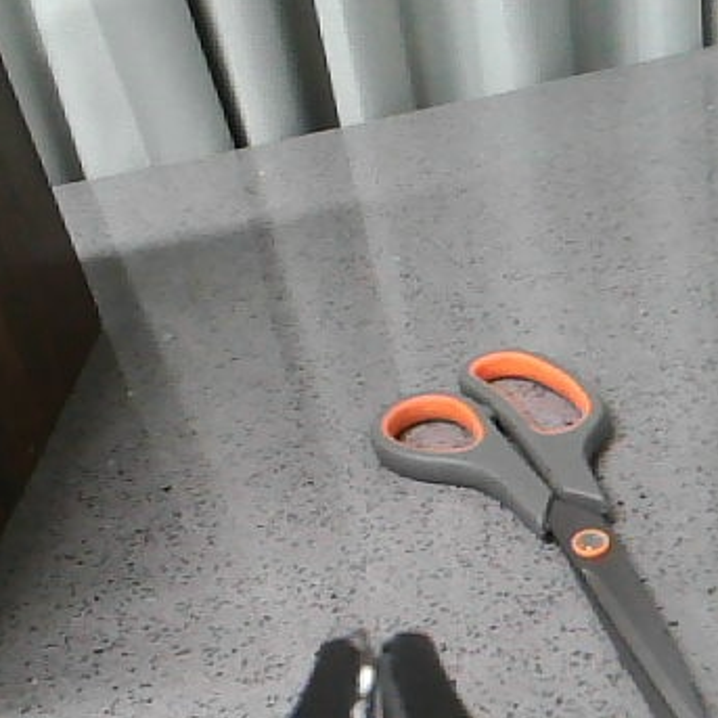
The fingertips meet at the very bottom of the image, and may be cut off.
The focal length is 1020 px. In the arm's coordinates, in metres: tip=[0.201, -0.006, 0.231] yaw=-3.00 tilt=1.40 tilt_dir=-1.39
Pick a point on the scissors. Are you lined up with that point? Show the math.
Scissors: pixel (526, 457)
Where the gripper would land, going straight down: below the picture
Offset right in the picture ≈ 0.030 m
Offset up in the picture ≈ 0.206 m
Picture right, in the arm's axes = (cos(yaw), sin(yaw)) = (cos(-3.00), sin(-3.00)) = (-0.990, -0.141)
Picture up, in the arm's axes = (-sin(yaw), cos(yaw)) = (0.141, -0.990)
Move = offset right × picture right + offset up × picture up = 0.030 × (-0.990, -0.141) + 0.206 × (0.141, -0.990) = (-0.001, -0.208) m
New position = tip + move = (0.201, -0.006) + (-0.001, -0.208) = (0.200, -0.214) m
Length of the move = √((-0.001)² + (-0.208)²) = 0.208 m
Lined up (within 0.02 m)? 0.208 ≥ 0.02, so no
